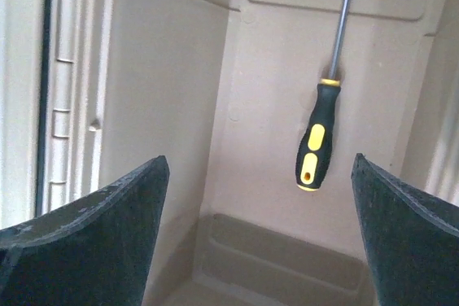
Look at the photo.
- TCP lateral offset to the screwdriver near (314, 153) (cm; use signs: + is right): 5
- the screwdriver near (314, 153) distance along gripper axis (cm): 10
